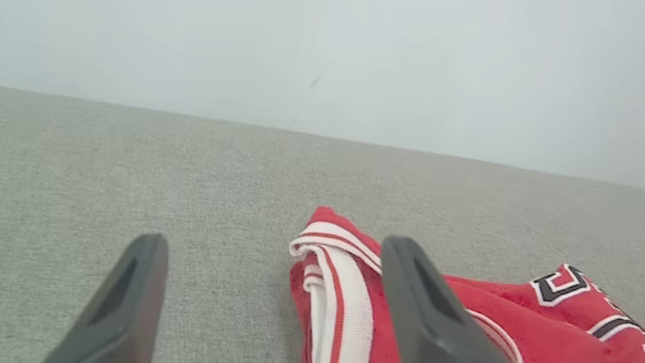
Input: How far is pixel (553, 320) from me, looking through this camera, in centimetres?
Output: Somewhere near 25.2 centimetres.
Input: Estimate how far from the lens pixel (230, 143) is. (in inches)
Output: 16.8 inches from the camera.
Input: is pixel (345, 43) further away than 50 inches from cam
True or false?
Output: false
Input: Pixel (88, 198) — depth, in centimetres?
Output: It's about 29.6 centimetres away.
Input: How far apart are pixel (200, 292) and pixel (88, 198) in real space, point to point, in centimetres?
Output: Around 9.7 centimetres.
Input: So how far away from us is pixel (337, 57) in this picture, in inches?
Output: About 26.3 inches.
